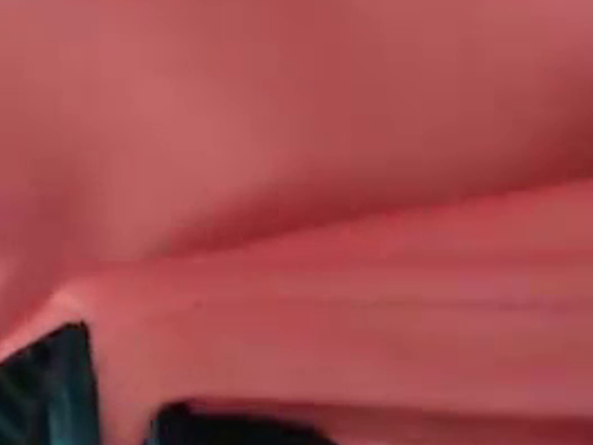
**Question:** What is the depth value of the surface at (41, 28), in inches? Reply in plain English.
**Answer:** Judging by eye, the surface at (41, 28) is 4.9 in from the camera.

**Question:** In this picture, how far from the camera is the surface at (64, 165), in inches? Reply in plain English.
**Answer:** The surface at (64, 165) lies at roughly 5.0 in from the camera.

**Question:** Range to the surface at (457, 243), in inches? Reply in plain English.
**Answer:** The camera sees the surface at (457, 243) at a depth of 5.1 in.

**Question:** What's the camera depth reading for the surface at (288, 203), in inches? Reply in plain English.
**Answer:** Looking through the camera, the surface at (288, 203) is about 5.3 in away.

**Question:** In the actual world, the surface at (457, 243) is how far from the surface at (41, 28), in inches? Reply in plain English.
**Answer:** Taking depth into account, the surface at (457, 243) and the surface at (41, 28) are 2.3 in apart.

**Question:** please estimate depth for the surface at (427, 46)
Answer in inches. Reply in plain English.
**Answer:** The surface at (427, 46) has a depth from the camera of 5.3 in.

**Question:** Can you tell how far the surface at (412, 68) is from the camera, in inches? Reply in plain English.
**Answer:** Measured from the camera, the surface at (412, 68) is 5.3 in away.

